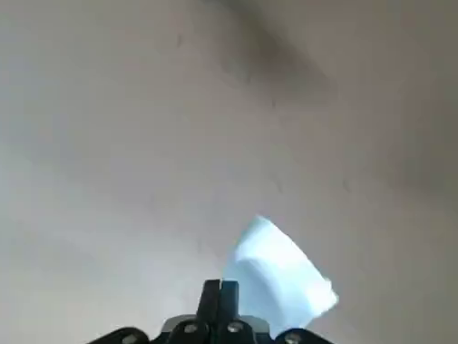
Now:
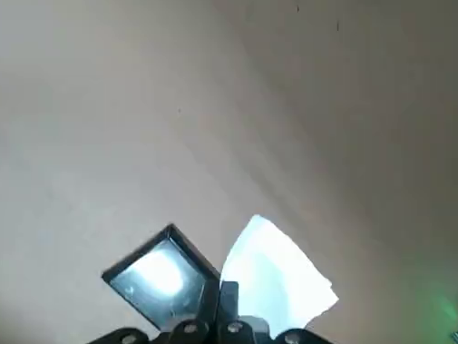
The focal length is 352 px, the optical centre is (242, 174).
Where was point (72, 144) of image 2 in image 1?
out of view
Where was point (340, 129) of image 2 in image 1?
[395, 307]
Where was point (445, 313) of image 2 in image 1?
out of view
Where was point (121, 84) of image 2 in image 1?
out of view
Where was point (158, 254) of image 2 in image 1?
out of view
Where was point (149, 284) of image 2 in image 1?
out of view
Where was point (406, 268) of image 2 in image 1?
out of view
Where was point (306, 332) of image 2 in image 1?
on the gripper
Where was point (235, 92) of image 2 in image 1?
hidden
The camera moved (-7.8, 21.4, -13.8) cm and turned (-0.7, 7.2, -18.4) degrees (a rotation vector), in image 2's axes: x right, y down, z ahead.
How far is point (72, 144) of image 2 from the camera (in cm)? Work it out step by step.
Match in image 1: out of view, so can't triangulate
Depth ≈ 45.1 cm
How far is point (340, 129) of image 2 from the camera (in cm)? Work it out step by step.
Match in image 1: (395, 307)
Lens distortion: small
With the camera's turn undone = (395, 307) rotated by (0.7, -7.2, 18.4) degrees = (299, 330)
Disparity in y = 330 - 129 = 201 px
Pixels from centre = 330 - 174 = 156 px
Depth = (focal length * move down - pixels from centre * move ahead) / disparity = (352 * 21.4 - 156 * (-13.8)) / 201 = (7532.8 - (-2152.8)) / 201 = 9685.6 / 201 = 48.2 cm
